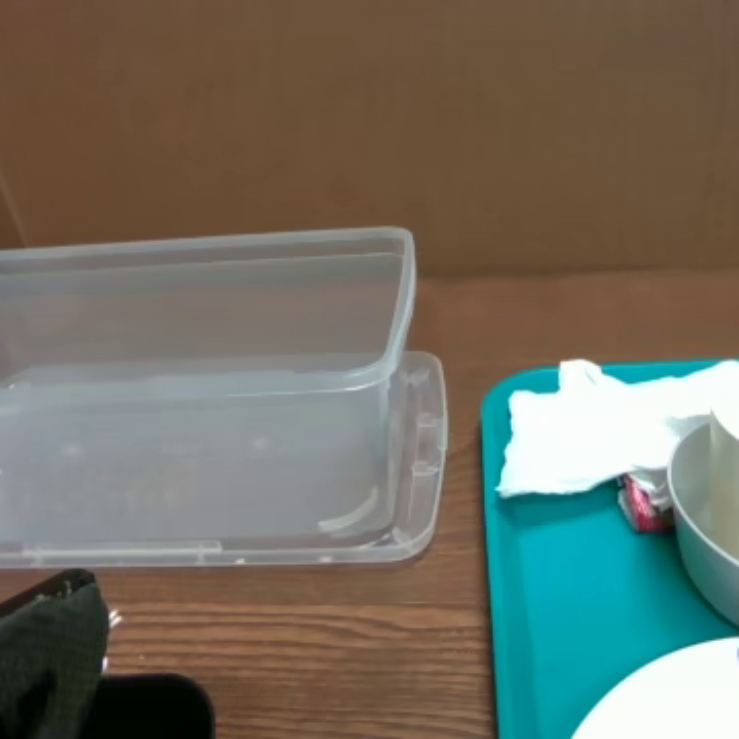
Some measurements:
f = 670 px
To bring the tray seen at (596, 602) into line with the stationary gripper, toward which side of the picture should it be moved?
Left.
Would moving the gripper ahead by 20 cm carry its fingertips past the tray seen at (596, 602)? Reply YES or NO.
YES.
